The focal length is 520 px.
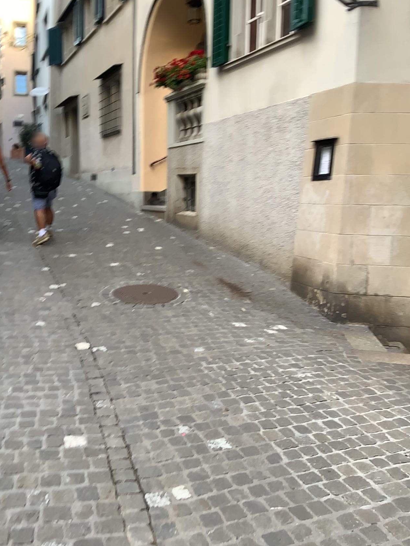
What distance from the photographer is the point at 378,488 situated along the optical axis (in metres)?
2.35

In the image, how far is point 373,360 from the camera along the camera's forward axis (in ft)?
13.3

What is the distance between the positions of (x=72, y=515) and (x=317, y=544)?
0.96 meters

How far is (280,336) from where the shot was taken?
4.58m

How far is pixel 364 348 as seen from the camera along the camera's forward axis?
14.4 ft

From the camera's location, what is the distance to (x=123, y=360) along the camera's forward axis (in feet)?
12.5

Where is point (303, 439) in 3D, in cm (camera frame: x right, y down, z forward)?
(51, 88, 278)

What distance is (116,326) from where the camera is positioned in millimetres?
4536

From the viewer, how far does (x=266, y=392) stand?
11.1 ft

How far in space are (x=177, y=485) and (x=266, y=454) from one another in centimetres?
51

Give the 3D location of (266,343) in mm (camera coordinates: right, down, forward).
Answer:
(504, 586, 4345)

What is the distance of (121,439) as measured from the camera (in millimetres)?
2741

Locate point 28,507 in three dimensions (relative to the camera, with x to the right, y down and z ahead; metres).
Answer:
(-0.71, 0.95, 2.13)

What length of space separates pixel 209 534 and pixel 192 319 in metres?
2.86

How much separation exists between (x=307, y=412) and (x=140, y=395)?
3.34ft

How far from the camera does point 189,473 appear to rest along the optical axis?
2460 millimetres
